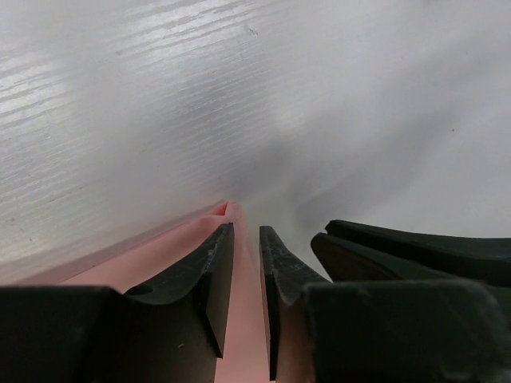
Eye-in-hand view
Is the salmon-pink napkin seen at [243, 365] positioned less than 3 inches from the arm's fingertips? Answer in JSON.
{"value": false}

